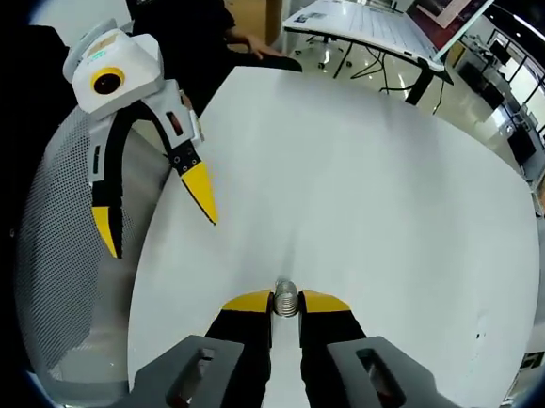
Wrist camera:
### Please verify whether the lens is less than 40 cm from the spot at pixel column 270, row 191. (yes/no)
yes

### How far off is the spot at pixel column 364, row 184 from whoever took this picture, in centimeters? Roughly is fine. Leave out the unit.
26

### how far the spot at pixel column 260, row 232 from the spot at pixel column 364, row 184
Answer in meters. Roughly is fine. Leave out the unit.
0.16

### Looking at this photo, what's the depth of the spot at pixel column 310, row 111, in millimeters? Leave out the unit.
310

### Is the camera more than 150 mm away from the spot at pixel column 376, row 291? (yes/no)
yes

